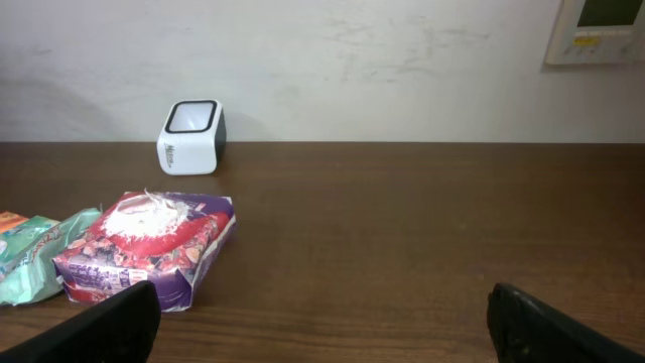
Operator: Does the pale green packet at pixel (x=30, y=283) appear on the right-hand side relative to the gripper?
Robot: no
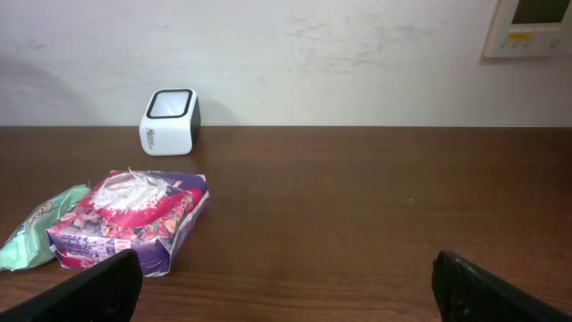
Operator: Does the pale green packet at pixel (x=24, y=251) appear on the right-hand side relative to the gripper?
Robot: no
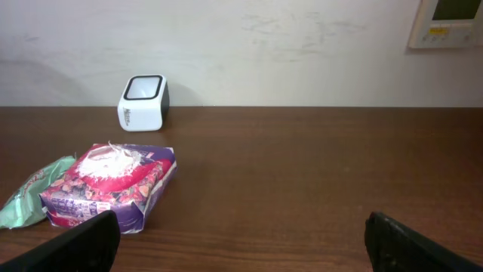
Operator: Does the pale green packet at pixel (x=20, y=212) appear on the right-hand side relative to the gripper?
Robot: no
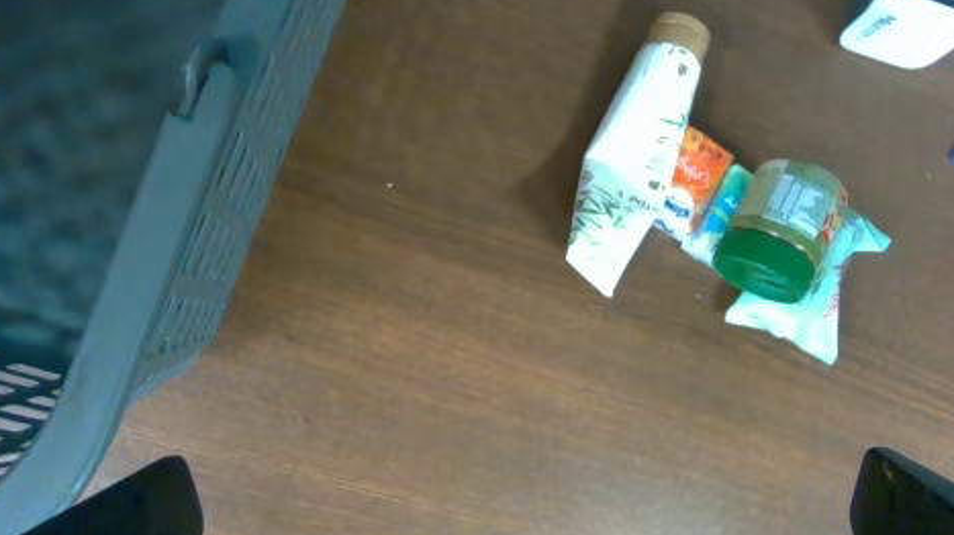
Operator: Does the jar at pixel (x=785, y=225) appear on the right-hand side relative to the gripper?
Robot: yes
